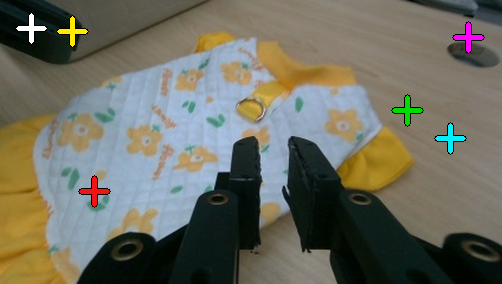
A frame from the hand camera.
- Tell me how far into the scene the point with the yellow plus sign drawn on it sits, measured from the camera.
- 17.7 cm.
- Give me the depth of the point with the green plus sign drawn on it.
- 22.9 cm.
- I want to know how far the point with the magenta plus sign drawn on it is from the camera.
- 30.1 cm.
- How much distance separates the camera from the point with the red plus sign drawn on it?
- 17.3 cm.
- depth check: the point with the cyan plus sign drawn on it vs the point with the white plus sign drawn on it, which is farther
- The point with the cyan plus sign drawn on it.
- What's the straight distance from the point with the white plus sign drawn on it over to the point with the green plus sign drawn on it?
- 28.9 cm.
